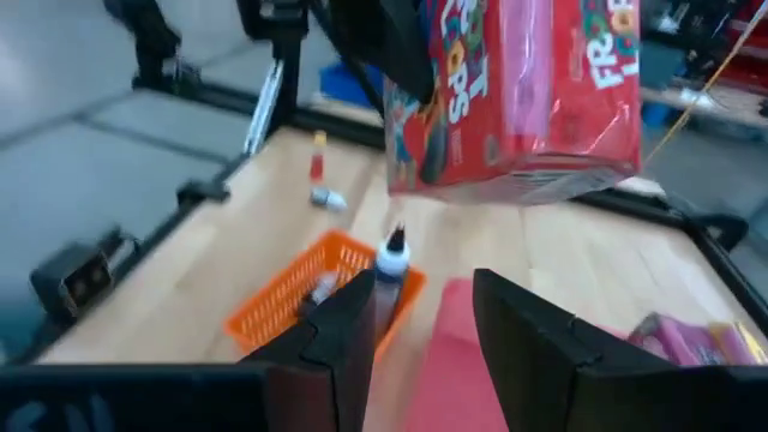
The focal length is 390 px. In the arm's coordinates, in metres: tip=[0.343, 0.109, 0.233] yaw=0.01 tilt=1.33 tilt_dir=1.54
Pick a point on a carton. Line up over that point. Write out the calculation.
Carton: at (527, 89)
Where the gripper would land: below the image
Offset right in the image ≈ 0.020 m
Offset up in the image ≈ 0.029 m
Image right, in the arm's axes = (cos(yaw), sin(yaw)) = (cos(0.01), sin(0.01)) = (1.000, 0.010)
Image up, in the arm's axes = (-sin(yaw), cos(yaw)) = (-0.010, 1.000)
Move = offset right × image right + offset up × image up = 0.020 × (1.000, 0.010) + 0.029 × (-0.010, 1.000) = (0.020, 0.029) m
Goal = tip + move = (0.343, 0.109) + (0.020, 0.029) = (0.363, 0.138) m
Distance to move = √(0.020² + 0.029²) = 0.035 m
Lined up before moving (within 0.02 m)? 0.035 ≥ 0.02, so no
